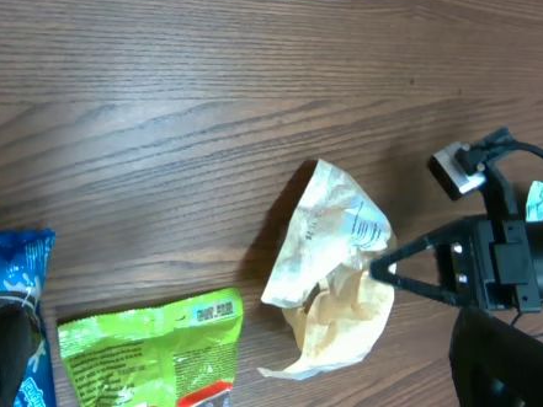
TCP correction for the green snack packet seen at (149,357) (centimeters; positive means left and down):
[6, 18]
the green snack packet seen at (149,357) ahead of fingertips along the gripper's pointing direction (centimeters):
14
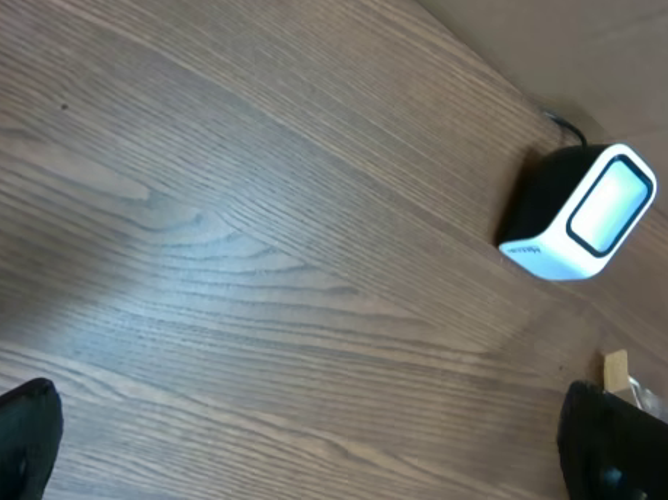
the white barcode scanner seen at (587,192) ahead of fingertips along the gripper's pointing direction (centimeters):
32
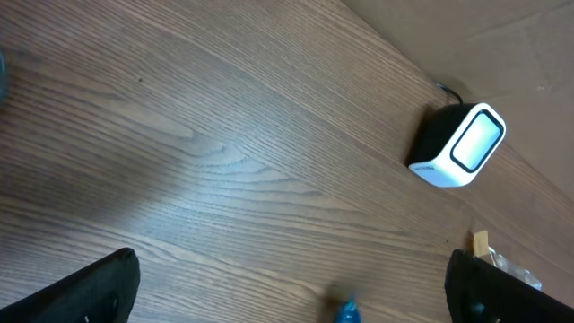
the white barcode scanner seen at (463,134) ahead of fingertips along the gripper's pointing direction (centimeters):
32
